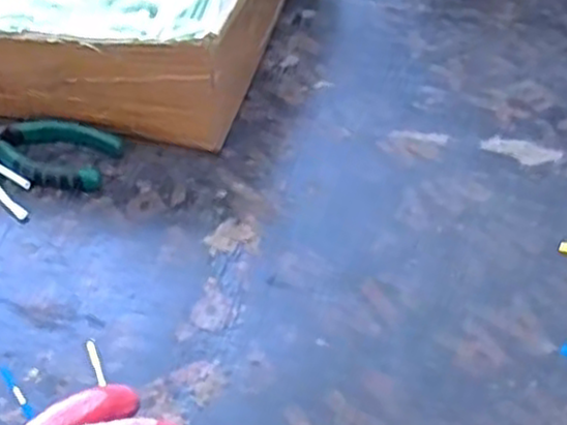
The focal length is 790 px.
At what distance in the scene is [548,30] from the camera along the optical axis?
1.998 feet

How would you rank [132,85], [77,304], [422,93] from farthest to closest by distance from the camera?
[422,93] → [132,85] → [77,304]

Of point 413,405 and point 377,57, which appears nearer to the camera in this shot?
point 413,405

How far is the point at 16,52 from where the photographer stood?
49.0cm

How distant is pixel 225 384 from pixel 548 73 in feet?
1.082

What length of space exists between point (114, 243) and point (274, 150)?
0.126m

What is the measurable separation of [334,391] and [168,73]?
0.705ft

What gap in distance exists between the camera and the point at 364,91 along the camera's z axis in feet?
1.866

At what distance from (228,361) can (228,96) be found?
18.5 centimetres

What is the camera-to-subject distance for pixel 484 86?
0.567 meters

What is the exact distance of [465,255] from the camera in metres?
0.459

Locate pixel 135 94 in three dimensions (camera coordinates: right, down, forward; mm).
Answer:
(-96, -76, 500)

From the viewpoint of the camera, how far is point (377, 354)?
0.419 m

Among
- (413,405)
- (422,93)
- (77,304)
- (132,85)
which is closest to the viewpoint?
(413,405)

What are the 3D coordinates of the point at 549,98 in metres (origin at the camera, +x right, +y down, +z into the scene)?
(0.177, -0.078, 0.555)

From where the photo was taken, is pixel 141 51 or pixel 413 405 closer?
pixel 413 405

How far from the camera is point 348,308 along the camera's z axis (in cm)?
43.8

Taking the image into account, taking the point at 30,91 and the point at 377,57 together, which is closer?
the point at 30,91

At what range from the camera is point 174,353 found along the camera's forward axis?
41.8cm

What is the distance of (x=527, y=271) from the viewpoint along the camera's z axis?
450mm

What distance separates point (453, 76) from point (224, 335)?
27.0 cm

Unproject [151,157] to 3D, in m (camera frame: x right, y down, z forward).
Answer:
(-0.089, -0.037, 0.519)

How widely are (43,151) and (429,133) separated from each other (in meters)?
0.262
